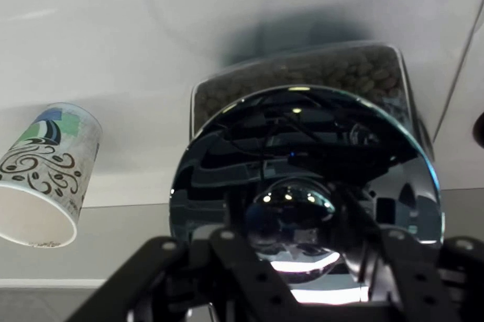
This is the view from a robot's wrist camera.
The patterned paper cup at <40, 173> stays where it is. Does the silver lid at <297, 128> need to be moved left or right to reach it?
left
Considering only width, is the patterned paper cup at <40, 173> narrow enough to pass between fingers opened to 20 cm? Reply YES or NO.
YES
If a person carried the silver lid at <297, 128> to the patterned paper cup at <40, 173>, would they be moving it farther from the camera or closer to the camera?
farther
